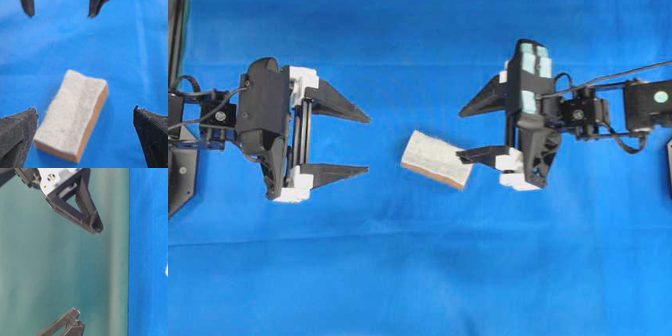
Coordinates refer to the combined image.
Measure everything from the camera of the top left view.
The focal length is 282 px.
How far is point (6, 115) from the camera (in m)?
0.371
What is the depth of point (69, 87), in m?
0.355
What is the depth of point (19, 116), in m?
0.143
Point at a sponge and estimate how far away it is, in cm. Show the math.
Position in the image: (72, 115)
Edges: (54, 155), (88, 76)
Size in pixels = √((88 − 54)² + (155 − 76)²) = 86 px
True size ≈ 10.8 cm
Depth = focal length × true size / size in pixels = 282 × 10.8 / 86 = 35.4 cm
